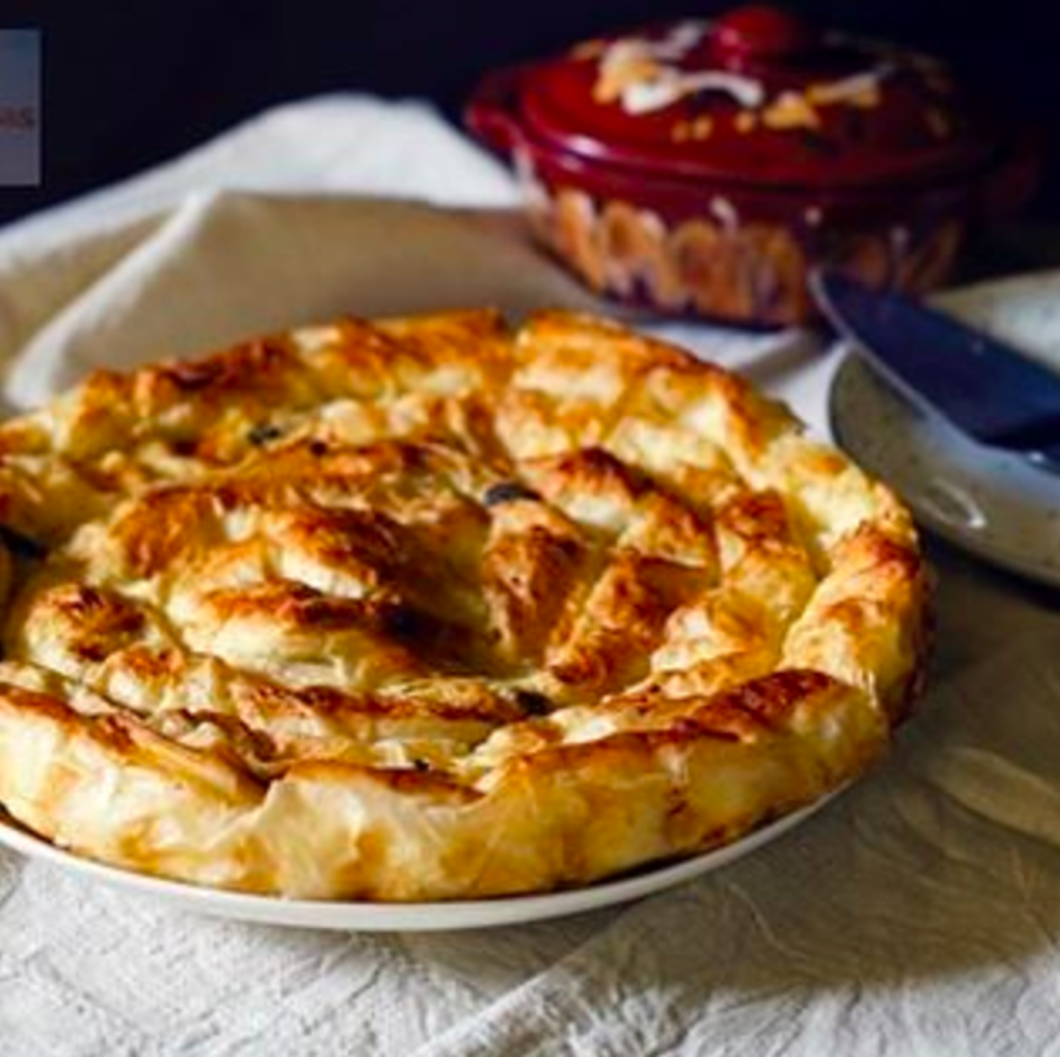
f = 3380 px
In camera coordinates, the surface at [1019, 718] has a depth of 1.23 metres.
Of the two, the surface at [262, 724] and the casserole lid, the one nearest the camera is the surface at [262, 724].
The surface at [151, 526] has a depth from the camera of 1.21 metres.
